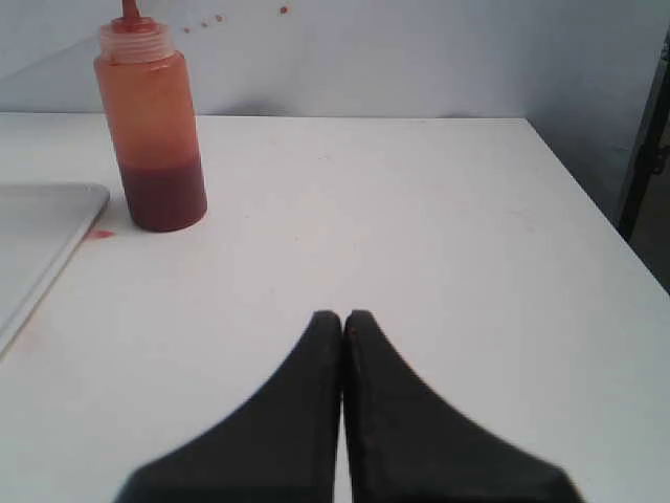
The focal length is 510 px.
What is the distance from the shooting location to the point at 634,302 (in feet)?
1.293

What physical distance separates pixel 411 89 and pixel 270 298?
405 mm

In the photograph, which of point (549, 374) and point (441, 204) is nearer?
point (549, 374)

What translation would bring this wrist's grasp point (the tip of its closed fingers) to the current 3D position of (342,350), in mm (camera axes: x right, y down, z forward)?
(0, -11, -21)

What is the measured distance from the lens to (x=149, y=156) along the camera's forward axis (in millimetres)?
402

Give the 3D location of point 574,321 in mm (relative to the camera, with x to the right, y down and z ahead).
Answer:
(173, 65, 375)

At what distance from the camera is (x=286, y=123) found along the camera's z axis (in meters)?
0.678

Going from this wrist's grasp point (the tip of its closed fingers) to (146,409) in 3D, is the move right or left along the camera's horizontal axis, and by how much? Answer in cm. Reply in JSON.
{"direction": "left", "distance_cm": 11.2}

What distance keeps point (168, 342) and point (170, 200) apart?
0.127 metres

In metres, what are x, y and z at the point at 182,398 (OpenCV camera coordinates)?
(-0.091, 0.101, 0.311)

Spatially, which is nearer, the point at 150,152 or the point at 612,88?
the point at 150,152

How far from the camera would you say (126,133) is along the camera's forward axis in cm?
39.9

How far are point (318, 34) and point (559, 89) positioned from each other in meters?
0.319

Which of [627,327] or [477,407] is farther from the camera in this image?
[627,327]

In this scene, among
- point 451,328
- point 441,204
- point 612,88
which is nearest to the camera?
point 451,328

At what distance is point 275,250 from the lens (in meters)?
0.438

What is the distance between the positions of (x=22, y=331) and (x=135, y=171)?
0.143m

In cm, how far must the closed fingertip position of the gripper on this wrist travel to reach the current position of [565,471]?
22.1

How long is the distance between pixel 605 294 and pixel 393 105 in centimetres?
38.7

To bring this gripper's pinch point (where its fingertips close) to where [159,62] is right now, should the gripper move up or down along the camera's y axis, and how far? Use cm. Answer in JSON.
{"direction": "up", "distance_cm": 15.3}

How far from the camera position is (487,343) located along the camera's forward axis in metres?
0.355

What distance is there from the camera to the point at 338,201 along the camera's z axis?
1.674 ft

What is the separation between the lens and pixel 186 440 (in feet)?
0.945

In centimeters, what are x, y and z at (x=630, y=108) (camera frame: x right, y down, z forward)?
(38.9, -16.0, 68.4)

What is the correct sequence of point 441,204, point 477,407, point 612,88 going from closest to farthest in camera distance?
point 477,407, point 441,204, point 612,88

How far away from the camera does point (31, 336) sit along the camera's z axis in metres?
0.351

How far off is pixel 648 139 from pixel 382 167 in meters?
0.352
